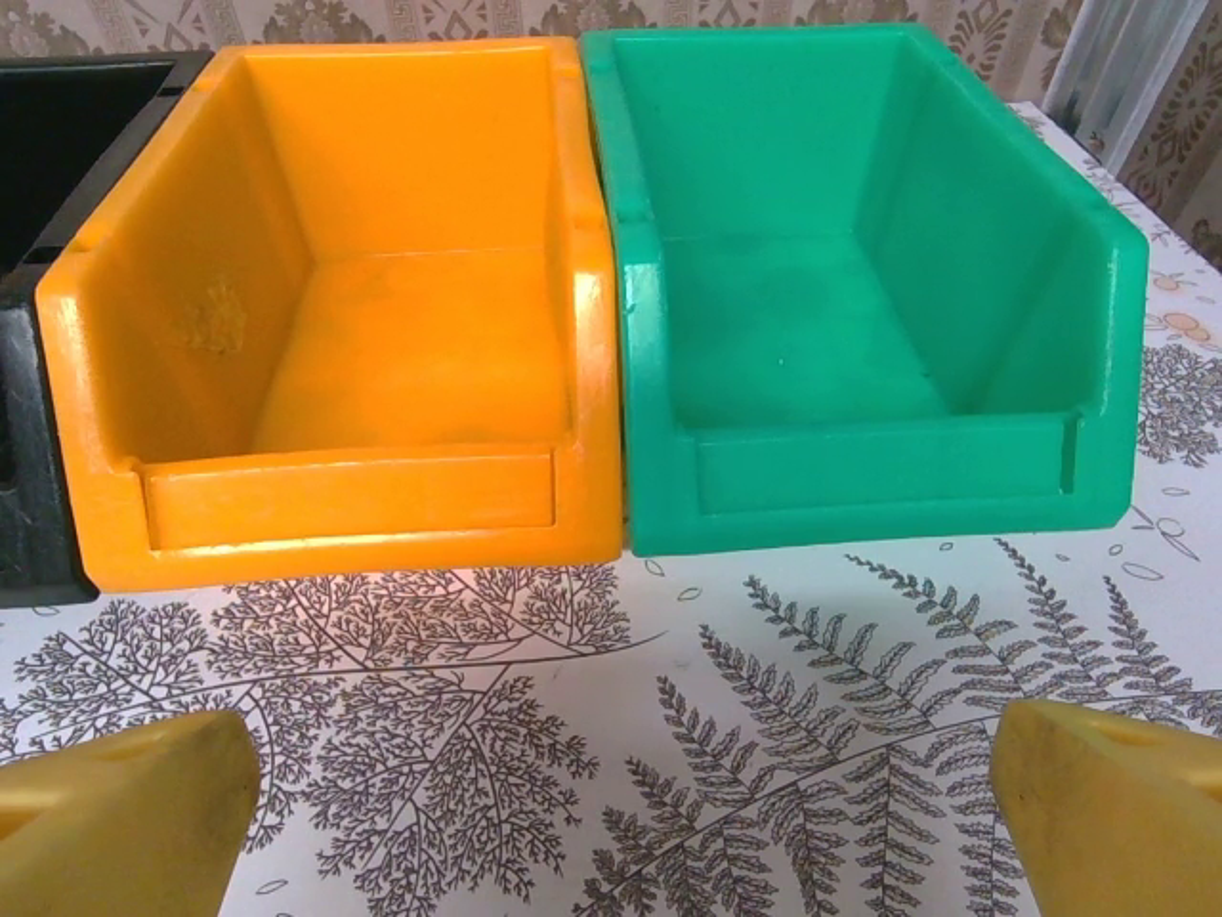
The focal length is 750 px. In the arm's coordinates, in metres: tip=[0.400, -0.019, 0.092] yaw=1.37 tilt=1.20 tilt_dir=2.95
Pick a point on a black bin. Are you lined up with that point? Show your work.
Black bin: pixel (41, 172)
Where the gripper would land if lowered vertically: (629, 902)
Gap right in the image ≈ -0.207 m
Gap up in the image ≈ 0.221 m
Image right, in the arm's axes = (cos(yaw), sin(yaw)) = (cos(1.37), sin(1.37)) = (0.199, 0.980)
Image up, in the arm's axes = (-sin(yaw), cos(yaw)) = (-0.980, 0.199)
Move = gap right × image right + gap up × image up = -0.207 × (0.199, 0.980) + 0.221 × (-0.980, 0.199) = (-0.258, -0.159) m
New position = tip + move = (0.400, -0.019) + (-0.258, -0.159) = (0.142, -0.178) m
Length of the move = √((-0.258)² + (-0.159)²) = 0.303 m
Lined up (within 0.02 m)? 0.303 ≥ 0.02, so no
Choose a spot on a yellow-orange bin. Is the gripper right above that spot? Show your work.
Yellow-orange bin: pixel (344, 327)
Where the gripper would land if lowered vertically: (629, 902)
Gap right in the image ≈ -0.099 m
Gap up in the image ≈ 0.182 m
Image right, in the arm's axes = (cos(yaw), sin(yaw)) = (cos(1.37), sin(1.37)) = (0.199, 0.980)
Image up, in the arm's axes = (-sin(yaw), cos(yaw)) = (-0.980, 0.199)
Move = gap right × image right + gap up × image up = -0.099 × (0.199, 0.980) + 0.182 × (-0.980, 0.199) = (-0.198, -0.061) m
New position = tip + move = (0.400, -0.019) + (-0.198, -0.061) = (0.202, -0.080) m
Length of the move = √((-0.198)² + (-0.061)²) = 0.207 m
Lined up (within 0.02 m)? 0.207 ≥ 0.02, so no
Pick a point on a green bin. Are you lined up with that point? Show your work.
Green bin: pixel (860, 289)
Where the gripper would land if lowered vertically: (629, 902)
Gap right in the image ≈ 0.091 m
Gap up in the image ≈ 0.202 m
Image right, in the arm's axes = (cos(yaw), sin(yaw)) = (cos(1.37), sin(1.37)) = (0.199, 0.980)
Image up, in the arm's axes = (-sin(yaw), cos(yaw)) = (-0.980, 0.199)
Move = gap right × image right + gap up × image up = 0.091 × (0.199, 0.980) + 0.202 × (-0.980, 0.199) = (-0.180, 0.129) m
New position = tip + move = (0.400, -0.019) + (-0.180, 0.129) = (0.220, 0.110) m
Length of the move = √((-0.180)² + 0.129²) = 0.221 m
Lined up (within 0.02 m)? 0.221 ≥ 0.02, so no
